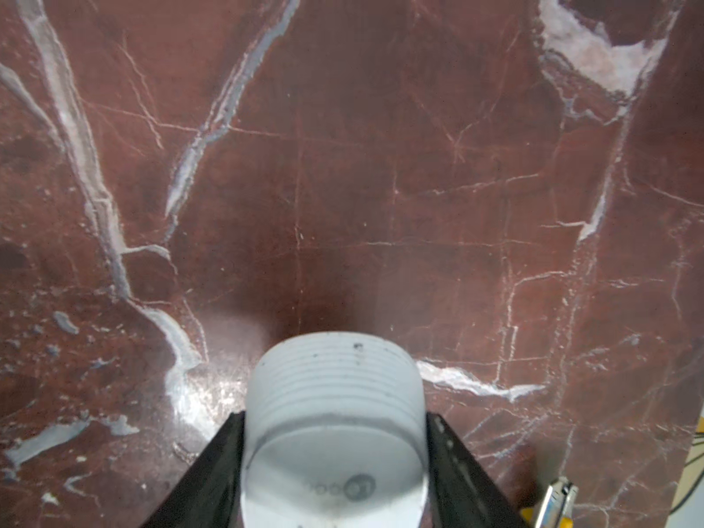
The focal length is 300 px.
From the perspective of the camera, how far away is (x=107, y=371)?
0.370 feet

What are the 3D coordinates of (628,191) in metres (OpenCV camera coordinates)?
(0.134, -0.033, 0.153)

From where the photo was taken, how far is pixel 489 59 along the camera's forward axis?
122 mm

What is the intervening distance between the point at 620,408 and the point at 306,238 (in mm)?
211

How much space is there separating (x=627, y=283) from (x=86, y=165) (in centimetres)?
25.0

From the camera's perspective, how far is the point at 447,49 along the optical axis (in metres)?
0.12

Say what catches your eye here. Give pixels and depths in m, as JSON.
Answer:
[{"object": "yellow-handled utility knife", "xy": [558, 498], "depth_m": 0.172}, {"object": "white mouse", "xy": [333, 456], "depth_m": 0.077}]

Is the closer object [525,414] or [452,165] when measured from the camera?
[452,165]

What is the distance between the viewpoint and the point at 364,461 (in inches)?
3.08

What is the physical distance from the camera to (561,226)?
14.8 cm

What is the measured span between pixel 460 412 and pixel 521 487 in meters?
0.07

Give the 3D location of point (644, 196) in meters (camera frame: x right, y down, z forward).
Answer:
(0.144, -0.031, 0.156)

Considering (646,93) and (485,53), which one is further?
(646,93)

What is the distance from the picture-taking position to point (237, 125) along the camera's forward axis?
10.5 centimetres

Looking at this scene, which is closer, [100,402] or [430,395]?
[100,402]

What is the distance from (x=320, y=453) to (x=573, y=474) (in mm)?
199

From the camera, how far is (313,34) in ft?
0.34

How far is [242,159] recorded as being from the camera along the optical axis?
0.11m
